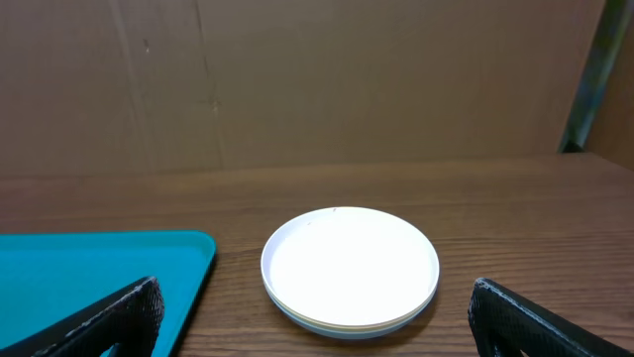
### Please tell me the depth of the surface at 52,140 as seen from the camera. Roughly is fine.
62 cm.

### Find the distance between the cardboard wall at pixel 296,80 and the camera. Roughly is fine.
57 cm.

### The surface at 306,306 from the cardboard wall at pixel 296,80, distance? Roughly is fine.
40 cm.

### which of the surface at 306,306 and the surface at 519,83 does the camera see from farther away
The surface at 519,83.

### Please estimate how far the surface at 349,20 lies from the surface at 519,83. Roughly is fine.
33 cm.

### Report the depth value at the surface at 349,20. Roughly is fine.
53 cm.

